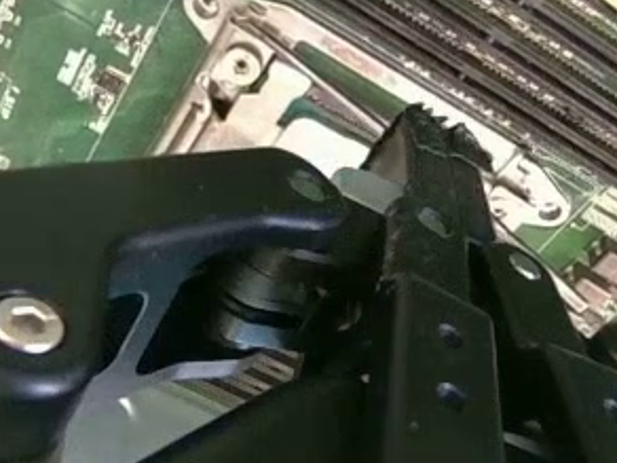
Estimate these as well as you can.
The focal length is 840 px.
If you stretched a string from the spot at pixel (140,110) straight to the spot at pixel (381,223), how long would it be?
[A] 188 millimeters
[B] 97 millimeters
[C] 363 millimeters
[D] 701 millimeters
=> B
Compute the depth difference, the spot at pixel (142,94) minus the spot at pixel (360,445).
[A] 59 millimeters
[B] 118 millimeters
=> B
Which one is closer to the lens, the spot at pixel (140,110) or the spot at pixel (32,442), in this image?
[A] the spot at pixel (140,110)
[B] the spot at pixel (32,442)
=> B
